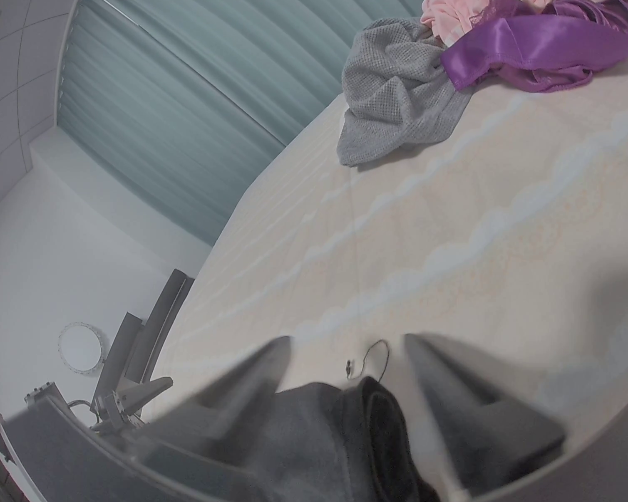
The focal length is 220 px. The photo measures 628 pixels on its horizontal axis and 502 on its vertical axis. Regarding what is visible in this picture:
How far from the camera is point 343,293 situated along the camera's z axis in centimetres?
15.1

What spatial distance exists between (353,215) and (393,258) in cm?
7.5

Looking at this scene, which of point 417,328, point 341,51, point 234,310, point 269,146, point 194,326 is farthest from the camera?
point 269,146

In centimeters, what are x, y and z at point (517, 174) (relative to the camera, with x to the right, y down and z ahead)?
(11.0, -3.9, 8.1)

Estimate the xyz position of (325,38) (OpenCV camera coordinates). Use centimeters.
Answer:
(2.7, -120.1, 88.7)

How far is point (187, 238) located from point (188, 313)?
2046 mm

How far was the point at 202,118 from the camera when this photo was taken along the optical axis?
1356 millimetres

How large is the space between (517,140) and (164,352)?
3.333 ft

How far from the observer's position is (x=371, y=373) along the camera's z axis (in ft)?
0.335

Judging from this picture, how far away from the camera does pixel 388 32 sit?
0.469ft

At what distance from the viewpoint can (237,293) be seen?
339mm

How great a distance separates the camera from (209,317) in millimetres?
413

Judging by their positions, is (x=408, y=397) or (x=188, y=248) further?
(x=188, y=248)

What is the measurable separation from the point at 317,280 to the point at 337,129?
1.306 feet

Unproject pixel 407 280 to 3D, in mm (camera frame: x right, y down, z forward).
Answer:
(52, 17, 114)

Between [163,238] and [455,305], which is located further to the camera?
[163,238]

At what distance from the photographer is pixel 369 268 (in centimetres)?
14.2

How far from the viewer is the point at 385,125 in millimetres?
178

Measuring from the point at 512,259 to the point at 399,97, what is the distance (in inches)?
6.26

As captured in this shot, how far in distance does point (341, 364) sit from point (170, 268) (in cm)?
260.5

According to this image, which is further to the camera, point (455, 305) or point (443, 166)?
point (443, 166)

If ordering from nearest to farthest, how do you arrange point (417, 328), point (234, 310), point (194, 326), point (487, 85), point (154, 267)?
point (417, 328)
point (487, 85)
point (234, 310)
point (194, 326)
point (154, 267)

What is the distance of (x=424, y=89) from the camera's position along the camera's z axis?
0.149 meters
